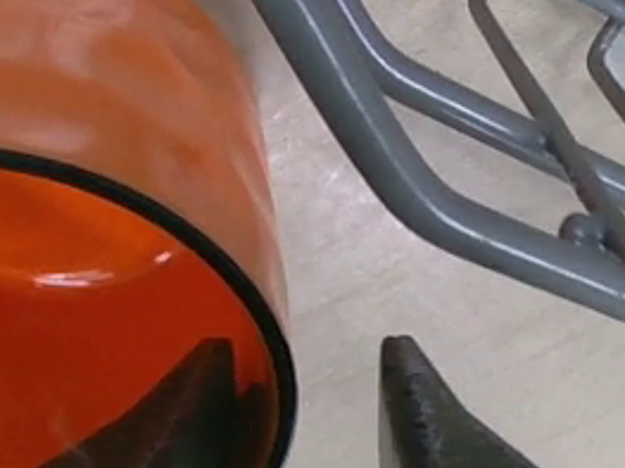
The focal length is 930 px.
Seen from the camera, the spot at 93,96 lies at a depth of 11.8 cm.
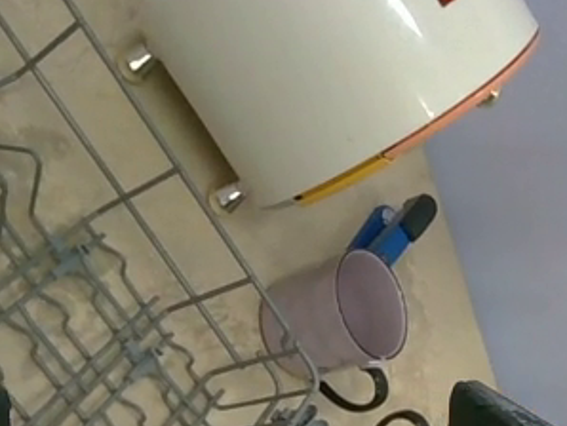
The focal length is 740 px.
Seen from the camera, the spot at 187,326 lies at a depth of 53.8 cm.
